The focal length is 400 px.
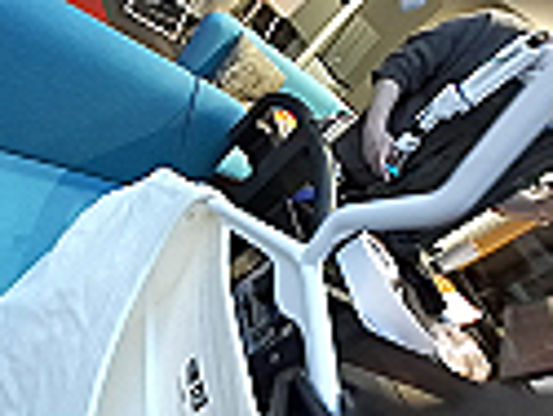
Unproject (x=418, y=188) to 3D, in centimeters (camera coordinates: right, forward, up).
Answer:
(36.8, 108.9, 5.1)

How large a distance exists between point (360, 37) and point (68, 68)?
174.62 inches

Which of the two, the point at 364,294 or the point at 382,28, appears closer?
the point at 364,294

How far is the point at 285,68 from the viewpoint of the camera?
2051 millimetres

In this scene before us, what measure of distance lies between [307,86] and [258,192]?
149.3 cm

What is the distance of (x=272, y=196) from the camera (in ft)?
2.722

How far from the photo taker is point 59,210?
0.821m

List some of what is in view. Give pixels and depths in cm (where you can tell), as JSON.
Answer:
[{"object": "sofa", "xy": [2, 121], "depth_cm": 77.5}, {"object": "shirt", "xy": [90, 320]}, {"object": "person", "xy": [444, 64], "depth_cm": 118.9}, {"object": "control rig", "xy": [488, 77], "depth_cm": 97.6}, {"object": "hanger", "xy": [311, 258]}]

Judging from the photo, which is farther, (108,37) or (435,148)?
(435,148)

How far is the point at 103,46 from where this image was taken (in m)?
0.792

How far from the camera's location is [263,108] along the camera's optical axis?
0.966m

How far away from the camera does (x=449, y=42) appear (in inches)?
47.13

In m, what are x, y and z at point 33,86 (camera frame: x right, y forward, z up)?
(-0.494, 0.763, 0.249)

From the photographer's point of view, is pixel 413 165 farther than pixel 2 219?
Yes

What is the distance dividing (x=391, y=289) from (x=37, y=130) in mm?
796

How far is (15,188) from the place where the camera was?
77.7 centimetres

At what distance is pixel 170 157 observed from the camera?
1029mm

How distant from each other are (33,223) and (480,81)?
1.040m
